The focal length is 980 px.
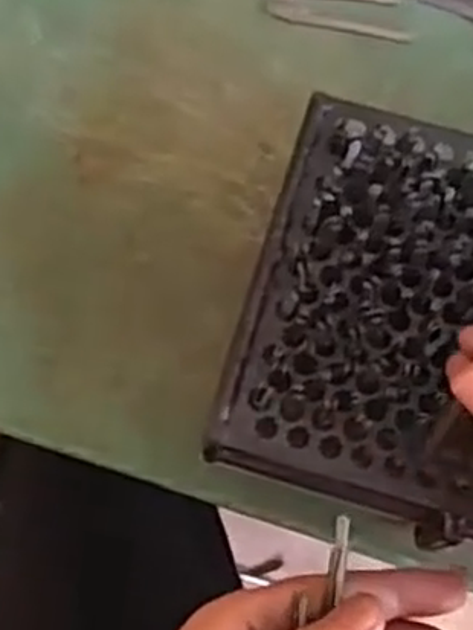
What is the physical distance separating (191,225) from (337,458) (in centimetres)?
14.2

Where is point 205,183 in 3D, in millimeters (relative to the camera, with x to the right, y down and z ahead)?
(-14, -59, 445)

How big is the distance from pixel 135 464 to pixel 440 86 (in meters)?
0.223

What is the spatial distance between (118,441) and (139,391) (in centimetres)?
2.3

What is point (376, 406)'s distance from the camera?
0.349 m

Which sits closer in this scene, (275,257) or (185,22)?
(275,257)

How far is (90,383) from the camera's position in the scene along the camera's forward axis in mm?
418

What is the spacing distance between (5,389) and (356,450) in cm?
15.8

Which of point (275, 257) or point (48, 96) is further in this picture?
point (48, 96)

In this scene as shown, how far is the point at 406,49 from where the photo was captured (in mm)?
463

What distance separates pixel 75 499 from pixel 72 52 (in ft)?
0.815

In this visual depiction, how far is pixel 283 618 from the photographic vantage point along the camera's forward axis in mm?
312

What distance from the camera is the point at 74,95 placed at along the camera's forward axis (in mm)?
456

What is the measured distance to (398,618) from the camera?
0.329 m

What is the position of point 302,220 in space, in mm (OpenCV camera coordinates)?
(25, -35, 369)

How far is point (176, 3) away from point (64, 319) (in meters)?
0.159

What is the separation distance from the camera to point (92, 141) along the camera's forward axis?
44.9cm

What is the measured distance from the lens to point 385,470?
34.3 centimetres

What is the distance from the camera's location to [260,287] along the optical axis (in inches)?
14.25

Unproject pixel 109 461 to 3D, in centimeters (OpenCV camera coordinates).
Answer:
(-5.4, 6.2, 41.0)
